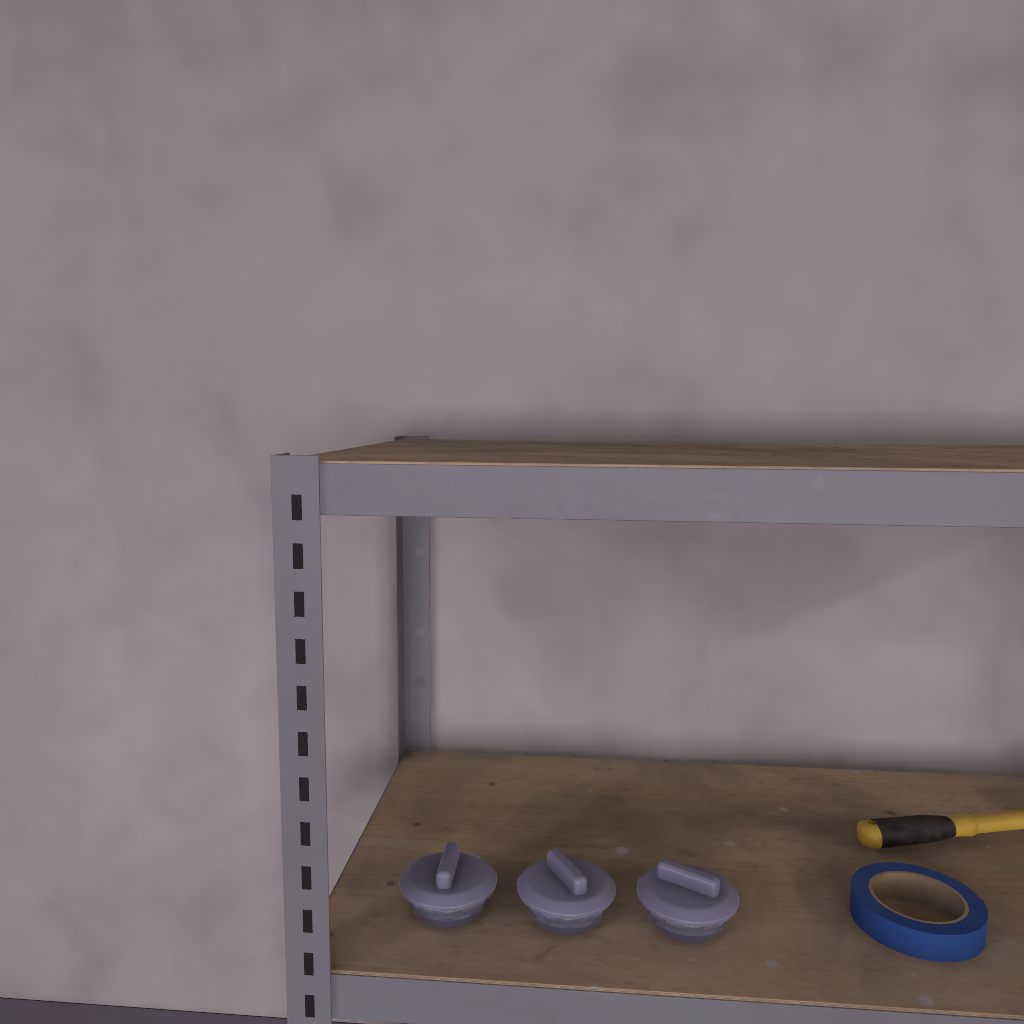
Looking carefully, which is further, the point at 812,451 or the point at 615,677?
the point at 615,677

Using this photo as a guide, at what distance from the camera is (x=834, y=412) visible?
40.23 inches

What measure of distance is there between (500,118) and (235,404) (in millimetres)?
499

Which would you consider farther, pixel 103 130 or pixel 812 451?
pixel 103 130

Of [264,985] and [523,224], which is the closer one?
[523,224]

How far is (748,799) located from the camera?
983mm

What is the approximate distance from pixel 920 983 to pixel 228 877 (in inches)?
35.78

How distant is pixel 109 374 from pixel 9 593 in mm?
346

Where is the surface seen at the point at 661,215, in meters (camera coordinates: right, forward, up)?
(0.185, 1.010, 0.367)

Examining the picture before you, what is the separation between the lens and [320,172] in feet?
3.411

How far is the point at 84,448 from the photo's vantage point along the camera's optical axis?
1.113 metres

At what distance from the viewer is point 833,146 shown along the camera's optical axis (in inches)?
38.72

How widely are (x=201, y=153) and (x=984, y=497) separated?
981mm

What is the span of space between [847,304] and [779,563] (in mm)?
332

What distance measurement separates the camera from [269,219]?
105.3 cm

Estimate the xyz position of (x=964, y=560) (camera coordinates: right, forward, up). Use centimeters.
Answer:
(57.1, 103.1, -6.1)

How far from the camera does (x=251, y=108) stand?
1.037m

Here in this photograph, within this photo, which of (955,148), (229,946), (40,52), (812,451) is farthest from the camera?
(229,946)

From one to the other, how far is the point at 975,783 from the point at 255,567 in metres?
0.974

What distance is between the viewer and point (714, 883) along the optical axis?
0.723 metres

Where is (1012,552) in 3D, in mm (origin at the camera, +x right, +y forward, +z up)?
(627, 1024, -51)

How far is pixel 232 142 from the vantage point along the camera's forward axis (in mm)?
1044

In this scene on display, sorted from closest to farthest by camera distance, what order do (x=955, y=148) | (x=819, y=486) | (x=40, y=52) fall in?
(x=819, y=486), (x=955, y=148), (x=40, y=52)
